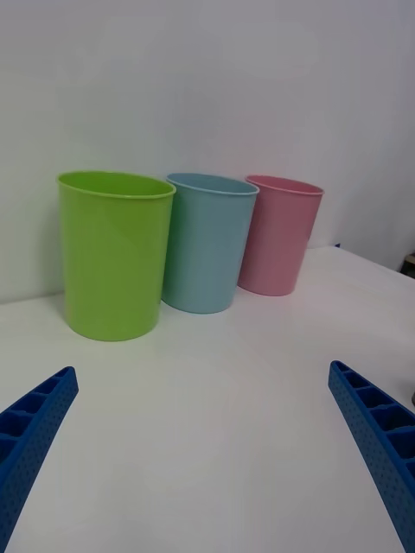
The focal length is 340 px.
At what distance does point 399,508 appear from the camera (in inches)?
3.57

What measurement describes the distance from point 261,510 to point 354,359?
0.973 feet

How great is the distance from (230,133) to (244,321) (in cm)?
35.6

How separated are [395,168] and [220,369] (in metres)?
0.955

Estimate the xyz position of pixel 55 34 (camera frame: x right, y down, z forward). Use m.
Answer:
(-0.192, -0.311, 0.429)

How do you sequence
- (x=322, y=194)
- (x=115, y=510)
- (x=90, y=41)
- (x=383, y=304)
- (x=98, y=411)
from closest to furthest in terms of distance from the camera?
(x=115, y=510), (x=98, y=411), (x=90, y=41), (x=322, y=194), (x=383, y=304)

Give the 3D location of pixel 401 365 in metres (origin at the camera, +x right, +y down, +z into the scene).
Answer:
(0.303, 0.135, 0.523)

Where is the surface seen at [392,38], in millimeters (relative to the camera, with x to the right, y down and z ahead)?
(442, -571, 801)

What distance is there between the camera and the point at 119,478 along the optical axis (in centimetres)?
30.9

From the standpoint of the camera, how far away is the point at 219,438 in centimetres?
36.2

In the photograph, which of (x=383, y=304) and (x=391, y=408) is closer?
(x=391, y=408)

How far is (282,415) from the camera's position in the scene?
40.1 cm

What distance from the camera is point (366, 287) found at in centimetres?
78.8

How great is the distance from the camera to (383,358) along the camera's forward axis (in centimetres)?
53.2

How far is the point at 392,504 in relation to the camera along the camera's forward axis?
0.094 m

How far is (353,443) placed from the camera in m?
0.380

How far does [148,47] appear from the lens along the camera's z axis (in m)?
0.494

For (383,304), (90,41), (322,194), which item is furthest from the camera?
(383,304)

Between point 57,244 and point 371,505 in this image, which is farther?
point 57,244

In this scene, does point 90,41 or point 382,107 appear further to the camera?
point 382,107

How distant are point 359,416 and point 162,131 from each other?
54.6cm

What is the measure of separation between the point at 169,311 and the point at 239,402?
0.221m

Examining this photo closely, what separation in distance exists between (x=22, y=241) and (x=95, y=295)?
6.34 inches
